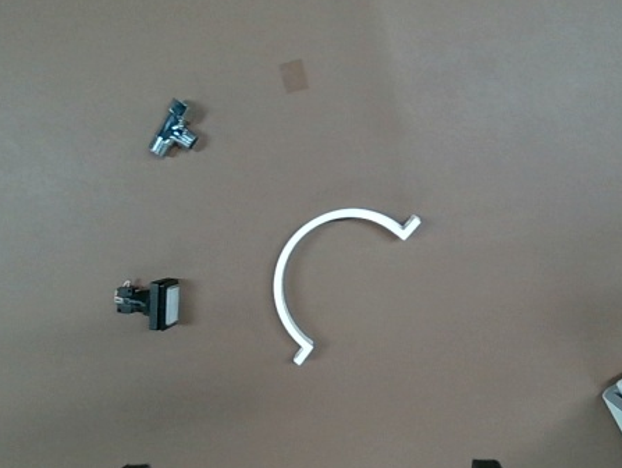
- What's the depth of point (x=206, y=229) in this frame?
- 57.7 centimeters
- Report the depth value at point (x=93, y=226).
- 58.2 centimeters
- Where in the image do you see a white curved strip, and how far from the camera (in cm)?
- (x=280, y=276), 55.9 centimeters
